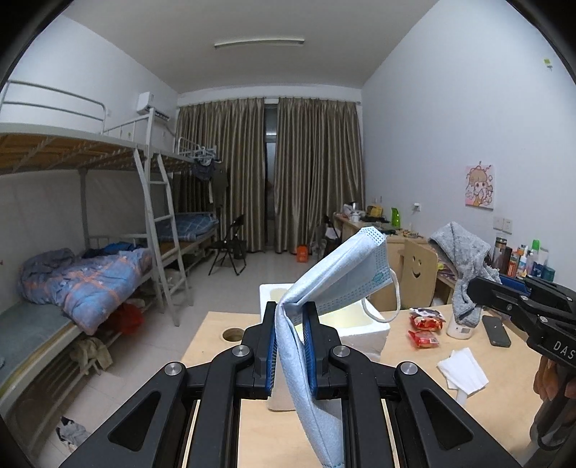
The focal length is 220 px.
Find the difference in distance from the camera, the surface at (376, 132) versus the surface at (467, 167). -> 1.63 metres
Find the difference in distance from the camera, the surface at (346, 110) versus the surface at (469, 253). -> 3.06 metres
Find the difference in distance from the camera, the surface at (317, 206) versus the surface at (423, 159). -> 1.81 metres
